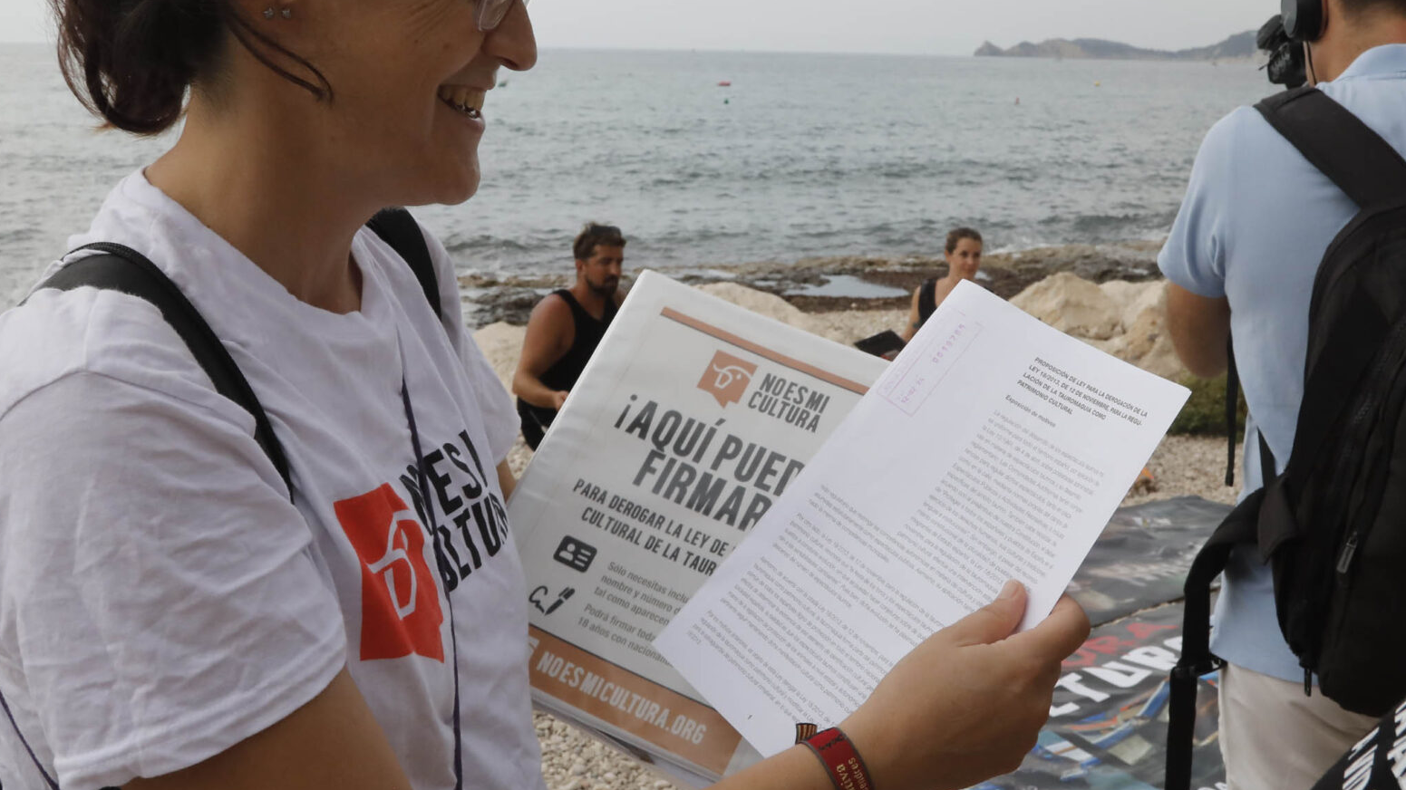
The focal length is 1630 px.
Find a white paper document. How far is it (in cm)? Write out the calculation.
Position in the image: (920, 515)
Opposite edges: (703, 696), (1110, 357)
Size in pixels = √((1110 − 703)² + (696 − 357)²) = 530 px
Real size ≈ 29.9 cm
Distance from the camera = focal length × real size ÷ size in pixels = 1630 × 29.9 ÷ 530 = 92.0 cm
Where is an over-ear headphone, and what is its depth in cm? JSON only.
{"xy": [1320, 21], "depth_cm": 158.6}
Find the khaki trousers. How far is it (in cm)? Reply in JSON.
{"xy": [1271, 765], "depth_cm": 140.1}
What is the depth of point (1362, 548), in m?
1.151
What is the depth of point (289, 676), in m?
0.696
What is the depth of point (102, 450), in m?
0.692
